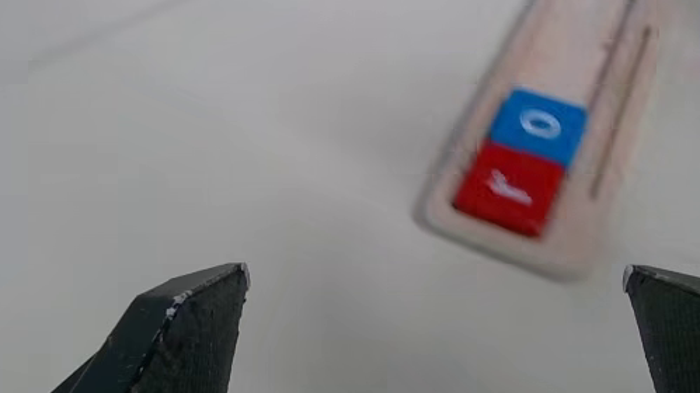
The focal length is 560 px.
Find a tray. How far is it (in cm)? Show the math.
Position in the image: (599, 72)
Edges: (479, 87), (629, 145)
Size in pixels = √((629 - 479)² + (145 - 87)²) = 161 px
Real size ≈ 6.0 cm
Depth = focal length · real size / size in pixels = 560 · 6.0 / 161 = 20.9 cm
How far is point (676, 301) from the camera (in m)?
0.085
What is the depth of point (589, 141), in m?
0.203
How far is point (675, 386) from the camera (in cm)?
8.6
